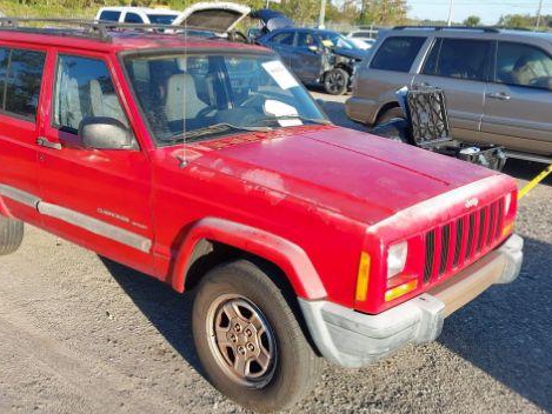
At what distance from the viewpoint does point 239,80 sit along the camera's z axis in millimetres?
4080

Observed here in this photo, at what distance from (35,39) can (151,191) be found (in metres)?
1.64

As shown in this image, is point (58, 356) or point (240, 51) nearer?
point (58, 356)

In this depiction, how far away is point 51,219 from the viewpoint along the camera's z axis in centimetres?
412

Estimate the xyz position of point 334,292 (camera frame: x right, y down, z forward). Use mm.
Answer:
(269, 391, 2751)

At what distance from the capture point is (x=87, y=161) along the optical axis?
370 cm

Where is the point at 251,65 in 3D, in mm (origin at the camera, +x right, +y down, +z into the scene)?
(-176, -998, 4253)

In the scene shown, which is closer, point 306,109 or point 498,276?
point 498,276

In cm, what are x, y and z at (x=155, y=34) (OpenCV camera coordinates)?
(-85, -122, 424)

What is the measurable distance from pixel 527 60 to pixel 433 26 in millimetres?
1587

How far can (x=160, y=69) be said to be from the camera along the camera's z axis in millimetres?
3668

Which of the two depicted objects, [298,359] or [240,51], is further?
[240,51]

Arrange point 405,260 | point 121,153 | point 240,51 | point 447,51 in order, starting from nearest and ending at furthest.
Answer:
point 405,260 → point 121,153 → point 240,51 → point 447,51

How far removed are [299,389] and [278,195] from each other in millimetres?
979

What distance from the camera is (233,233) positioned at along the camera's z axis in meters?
2.94

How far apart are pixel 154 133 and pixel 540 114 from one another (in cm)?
582

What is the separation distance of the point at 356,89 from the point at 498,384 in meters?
6.22

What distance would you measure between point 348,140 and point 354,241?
139 centimetres

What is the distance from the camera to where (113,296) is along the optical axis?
4.42 metres

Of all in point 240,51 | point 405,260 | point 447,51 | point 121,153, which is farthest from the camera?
point 447,51

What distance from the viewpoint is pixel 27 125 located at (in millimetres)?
4109

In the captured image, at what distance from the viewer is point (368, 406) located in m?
3.31

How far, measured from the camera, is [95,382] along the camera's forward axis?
3.37 m
